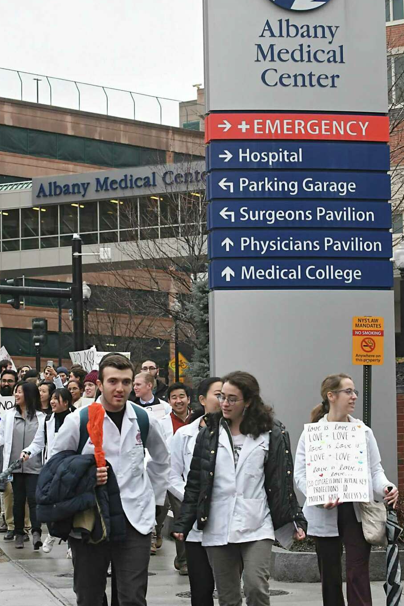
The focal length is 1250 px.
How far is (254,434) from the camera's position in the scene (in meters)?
8.02

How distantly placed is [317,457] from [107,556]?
5.69ft

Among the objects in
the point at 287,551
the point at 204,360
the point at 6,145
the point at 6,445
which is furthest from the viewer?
the point at 6,145

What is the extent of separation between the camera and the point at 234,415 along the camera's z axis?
806 cm

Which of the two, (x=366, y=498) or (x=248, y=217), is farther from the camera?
(x=248, y=217)

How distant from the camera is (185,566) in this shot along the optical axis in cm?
1297

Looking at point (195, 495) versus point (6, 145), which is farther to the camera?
point (6, 145)

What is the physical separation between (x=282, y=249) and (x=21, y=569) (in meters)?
4.64

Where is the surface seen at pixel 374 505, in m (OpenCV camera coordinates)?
(1.17, 1.37, 8.42)

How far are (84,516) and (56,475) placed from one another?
296 millimetres

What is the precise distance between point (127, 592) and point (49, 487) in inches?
31.4

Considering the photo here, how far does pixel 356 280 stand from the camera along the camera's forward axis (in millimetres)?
14676

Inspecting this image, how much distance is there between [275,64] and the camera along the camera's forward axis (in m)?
14.6

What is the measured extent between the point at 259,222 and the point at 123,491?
281 inches

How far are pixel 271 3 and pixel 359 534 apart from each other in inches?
318

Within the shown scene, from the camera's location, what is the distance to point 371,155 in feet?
48.8

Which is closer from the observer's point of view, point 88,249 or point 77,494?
point 77,494

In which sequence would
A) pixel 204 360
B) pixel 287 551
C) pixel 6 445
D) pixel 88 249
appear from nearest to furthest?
pixel 287 551 < pixel 6 445 < pixel 204 360 < pixel 88 249

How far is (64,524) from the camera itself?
7530 millimetres

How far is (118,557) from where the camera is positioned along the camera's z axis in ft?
25.1

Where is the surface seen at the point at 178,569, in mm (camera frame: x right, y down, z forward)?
(-250, 2808, 13090)

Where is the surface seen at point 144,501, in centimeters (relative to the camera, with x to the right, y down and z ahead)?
(-36, 123, 771)

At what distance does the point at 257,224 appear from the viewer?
47.1 feet
